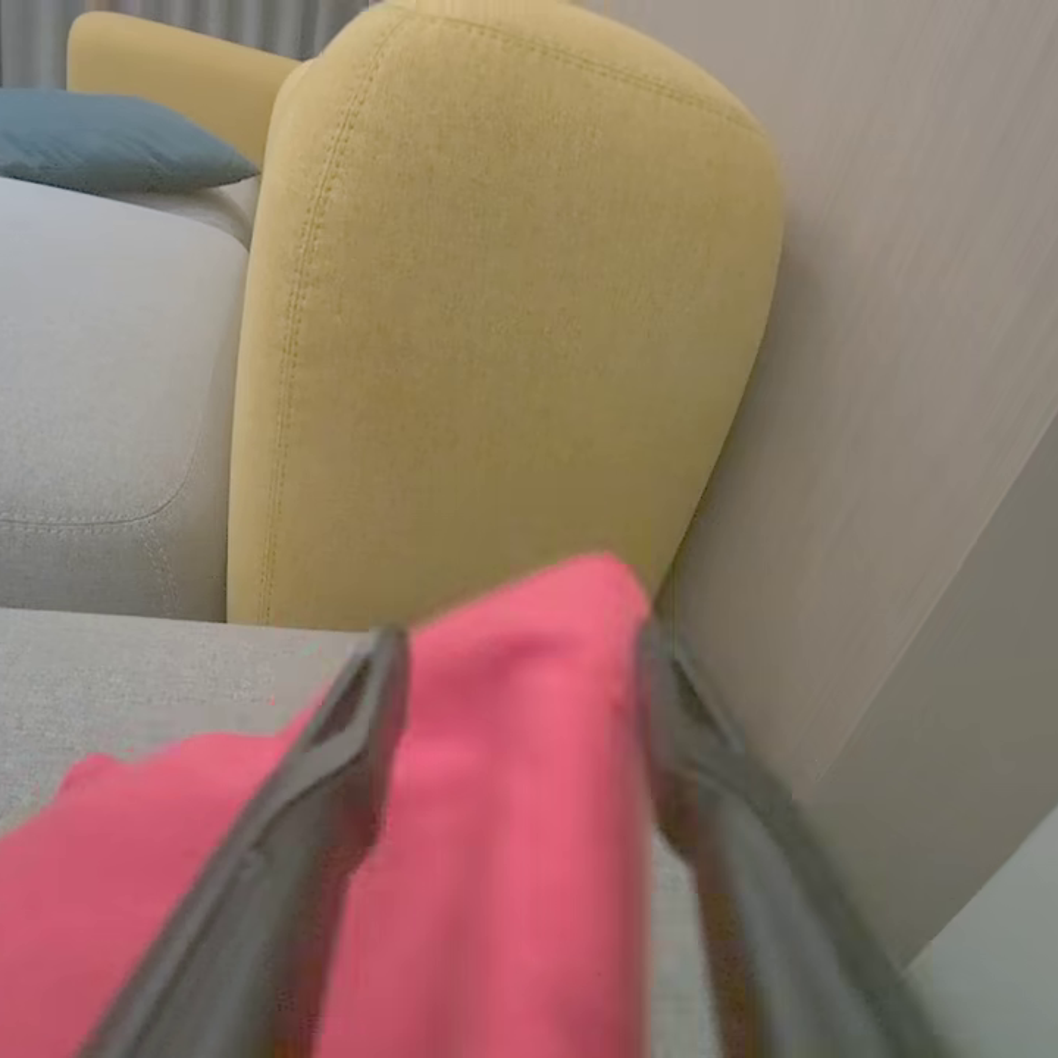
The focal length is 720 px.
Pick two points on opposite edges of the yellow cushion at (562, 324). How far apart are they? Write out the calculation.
Real size ≈ 30.1 cm
Endpoints: (246, 300), (759, 340)
Apparent size = √((759 - 246)² + (340 - 300)²) = 515 px
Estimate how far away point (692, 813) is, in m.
0.081
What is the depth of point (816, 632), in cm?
42.5
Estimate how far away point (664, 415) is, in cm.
44.6
